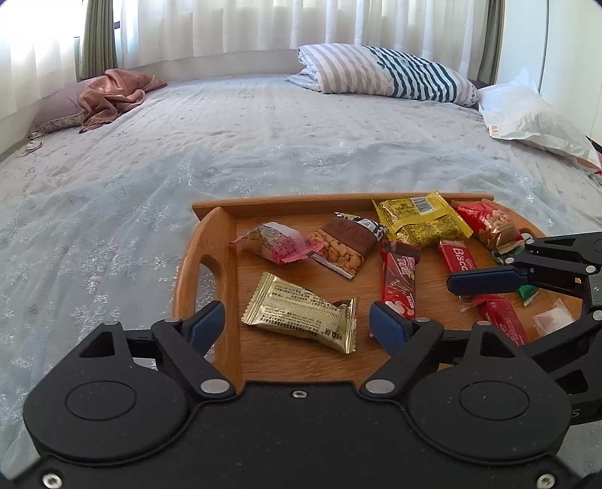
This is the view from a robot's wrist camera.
[request] The striped pillow @ (388, 75) to the wide bed @ (263, 143), how far? In centimetres, please.
[reply] 83.0 centimeters
[request] How much is the distance from the gold packet @ (301, 312) to the pink-and-white packet @ (277, 243)? In centimetres, please.
[reply] 5.7 centimeters
[request] How far from the yellow packet @ (421, 224) is the peanut bar @ (346, 245)? In centimetres, please.
[reply] 8.5 centimeters
[request] Is point (74, 137) nearer the camera than the pink-and-white packet @ (277, 243), or is it the reverse?
[reply] the pink-and-white packet @ (277, 243)
[request] Estimate the camera's range to the wide bed @ (263, 143). In centimetres, please.
[reply] 45.2 centimeters
